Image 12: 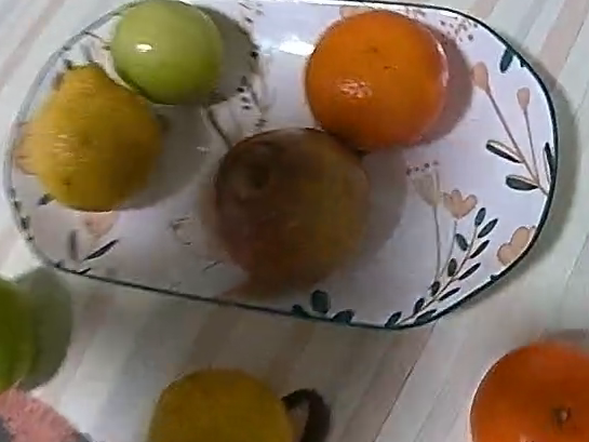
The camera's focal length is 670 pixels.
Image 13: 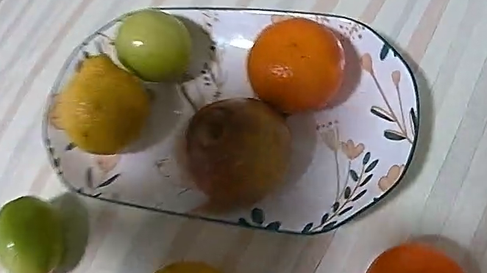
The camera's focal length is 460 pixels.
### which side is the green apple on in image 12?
left

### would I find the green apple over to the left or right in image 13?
left

